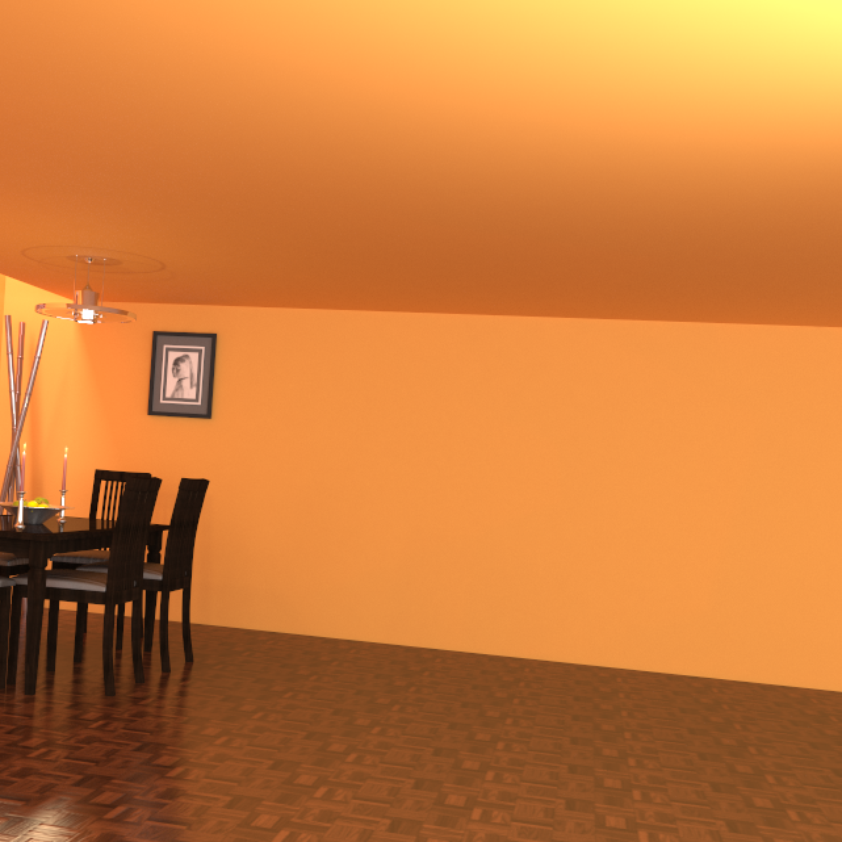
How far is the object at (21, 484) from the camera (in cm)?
445.1
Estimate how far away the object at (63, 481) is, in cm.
499.6
